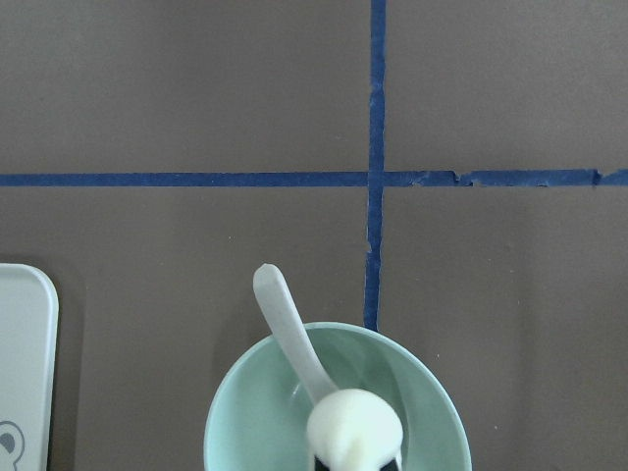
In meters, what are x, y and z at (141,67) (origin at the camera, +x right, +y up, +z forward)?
(-0.131, 0.126, 0.342)

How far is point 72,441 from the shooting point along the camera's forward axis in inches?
12.87

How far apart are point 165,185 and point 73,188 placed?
79 mm

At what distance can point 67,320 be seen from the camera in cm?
33.7

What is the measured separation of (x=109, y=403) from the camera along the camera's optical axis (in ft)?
1.059

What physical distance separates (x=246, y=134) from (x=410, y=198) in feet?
0.399

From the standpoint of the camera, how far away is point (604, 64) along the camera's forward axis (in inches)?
10.54

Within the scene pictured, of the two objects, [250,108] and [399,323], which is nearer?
[399,323]

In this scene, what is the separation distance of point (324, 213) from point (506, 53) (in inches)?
5.94

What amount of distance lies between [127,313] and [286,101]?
0.617 feet

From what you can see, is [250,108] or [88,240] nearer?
[250,108]

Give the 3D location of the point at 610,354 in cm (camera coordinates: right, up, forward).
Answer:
(16.6, -6.8, 25.4)

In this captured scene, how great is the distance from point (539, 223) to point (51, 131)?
359 mm

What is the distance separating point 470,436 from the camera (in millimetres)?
267

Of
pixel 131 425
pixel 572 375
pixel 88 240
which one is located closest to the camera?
pixel 572 375

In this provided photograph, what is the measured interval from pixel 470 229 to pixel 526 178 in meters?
0.044

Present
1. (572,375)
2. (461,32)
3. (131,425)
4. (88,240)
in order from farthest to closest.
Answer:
(88,240), (131,425), (461,32), (572,375)

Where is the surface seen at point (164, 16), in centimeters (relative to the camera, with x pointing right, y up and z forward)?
(-11.4, 16.4, 34.1)

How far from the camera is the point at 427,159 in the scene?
286 millimetres

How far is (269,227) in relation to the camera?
30.7cm

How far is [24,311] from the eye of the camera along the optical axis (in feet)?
1.130

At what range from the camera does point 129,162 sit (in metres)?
0.337

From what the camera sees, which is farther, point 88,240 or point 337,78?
point 88,240
